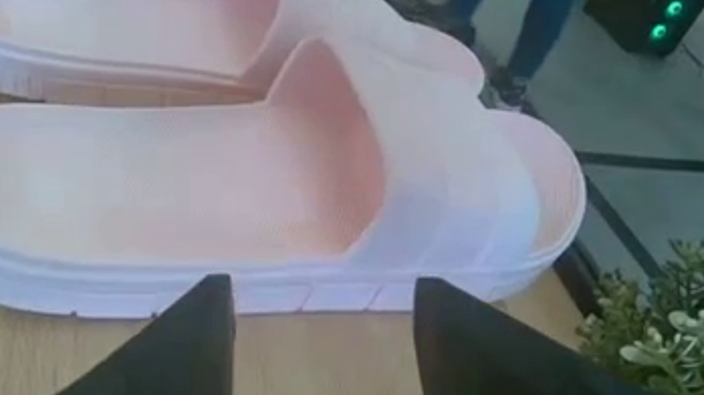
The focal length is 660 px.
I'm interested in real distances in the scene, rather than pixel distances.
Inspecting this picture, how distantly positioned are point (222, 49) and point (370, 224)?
0.423ft

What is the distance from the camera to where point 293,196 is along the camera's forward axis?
0.227 m

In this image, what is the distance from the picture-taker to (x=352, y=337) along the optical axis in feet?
0.747

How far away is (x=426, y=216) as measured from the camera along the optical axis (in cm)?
21.5

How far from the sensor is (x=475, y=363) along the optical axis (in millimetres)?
85

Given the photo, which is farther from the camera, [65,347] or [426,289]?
[65,347]

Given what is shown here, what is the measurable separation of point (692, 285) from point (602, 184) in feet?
7.466

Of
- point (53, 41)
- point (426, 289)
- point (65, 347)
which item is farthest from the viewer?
point (53, 41)

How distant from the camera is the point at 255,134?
25.5 cm

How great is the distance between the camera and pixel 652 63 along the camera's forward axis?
341.9cm

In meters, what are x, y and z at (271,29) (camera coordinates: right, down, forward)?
(-0.036, -0.073, 0.286)

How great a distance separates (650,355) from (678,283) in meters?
0.060

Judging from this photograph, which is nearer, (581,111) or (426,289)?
(426,289)

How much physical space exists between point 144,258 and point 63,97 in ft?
0.377

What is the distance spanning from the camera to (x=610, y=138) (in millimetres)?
2694

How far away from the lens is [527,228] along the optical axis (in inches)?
9.25

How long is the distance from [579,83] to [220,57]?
2.957 meters

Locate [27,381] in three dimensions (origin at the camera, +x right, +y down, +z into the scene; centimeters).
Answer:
(-9.2, 5.3, 17.4)

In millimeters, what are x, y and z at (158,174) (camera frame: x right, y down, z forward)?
(-66, -8, 217)

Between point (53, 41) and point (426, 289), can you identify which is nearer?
point (426, 289)

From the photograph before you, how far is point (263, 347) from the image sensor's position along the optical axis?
213 mm

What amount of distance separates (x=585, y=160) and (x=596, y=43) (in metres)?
1.166

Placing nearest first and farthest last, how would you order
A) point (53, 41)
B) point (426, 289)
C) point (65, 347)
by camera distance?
point (426, 289) → point (65, 347) → point (53, 41)
